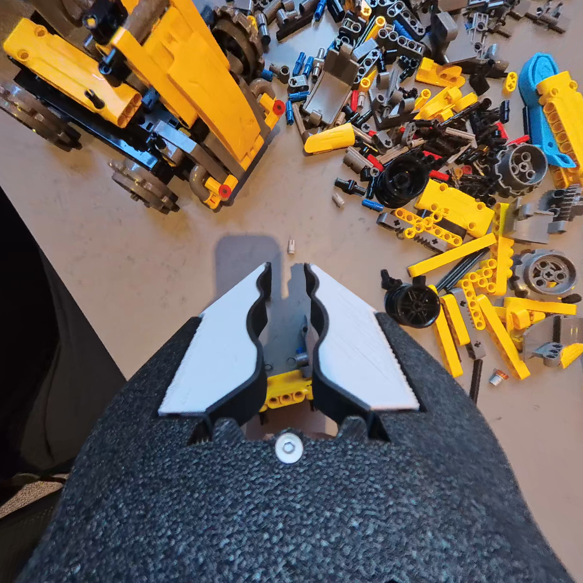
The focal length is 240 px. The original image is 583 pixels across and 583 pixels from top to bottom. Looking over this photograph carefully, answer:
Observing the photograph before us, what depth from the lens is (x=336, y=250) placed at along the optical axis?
18.7 cm

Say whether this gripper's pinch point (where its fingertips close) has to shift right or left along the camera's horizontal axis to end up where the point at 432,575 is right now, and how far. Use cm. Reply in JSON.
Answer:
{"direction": "right", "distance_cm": 2.2}

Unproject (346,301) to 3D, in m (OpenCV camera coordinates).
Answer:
(0.023, 0.004, 0.104)

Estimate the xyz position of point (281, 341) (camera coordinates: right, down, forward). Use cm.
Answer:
(-0.7, 3.8, 18.3)

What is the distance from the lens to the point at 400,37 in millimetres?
184

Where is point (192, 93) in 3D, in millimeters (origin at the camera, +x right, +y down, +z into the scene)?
(-47, -95, 118)

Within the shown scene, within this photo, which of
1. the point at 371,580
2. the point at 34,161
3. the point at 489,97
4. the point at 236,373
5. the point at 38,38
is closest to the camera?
the point at 371,580

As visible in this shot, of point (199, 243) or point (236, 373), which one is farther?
point (199, 243)

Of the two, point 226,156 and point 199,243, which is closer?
point 226,156

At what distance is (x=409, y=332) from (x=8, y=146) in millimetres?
322

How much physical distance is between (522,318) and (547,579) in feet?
0.62

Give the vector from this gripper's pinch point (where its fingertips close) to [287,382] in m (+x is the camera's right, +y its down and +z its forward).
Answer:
(-0.003, 0.076, 0.013)

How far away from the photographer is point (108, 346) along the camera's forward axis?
0.574 feet

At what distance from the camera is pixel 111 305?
17.6 centimetres

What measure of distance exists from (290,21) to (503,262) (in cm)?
24.2

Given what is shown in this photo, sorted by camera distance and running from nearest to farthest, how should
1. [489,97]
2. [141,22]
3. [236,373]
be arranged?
[236,373] → [141,22] → [489,97]

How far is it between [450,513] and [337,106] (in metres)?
0.22

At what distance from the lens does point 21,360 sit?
0.23m

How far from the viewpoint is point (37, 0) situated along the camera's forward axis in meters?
0.12

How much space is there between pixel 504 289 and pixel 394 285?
84mm

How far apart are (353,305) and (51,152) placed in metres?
0.23

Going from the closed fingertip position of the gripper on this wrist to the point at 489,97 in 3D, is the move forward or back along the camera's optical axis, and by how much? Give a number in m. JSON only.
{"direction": "forward", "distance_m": 0.043}

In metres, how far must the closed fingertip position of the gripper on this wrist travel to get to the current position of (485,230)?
0.15

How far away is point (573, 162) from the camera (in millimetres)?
177

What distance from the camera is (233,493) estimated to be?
4.5 centimetres

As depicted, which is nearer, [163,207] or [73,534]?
[73,534]

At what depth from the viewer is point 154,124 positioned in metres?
0.15
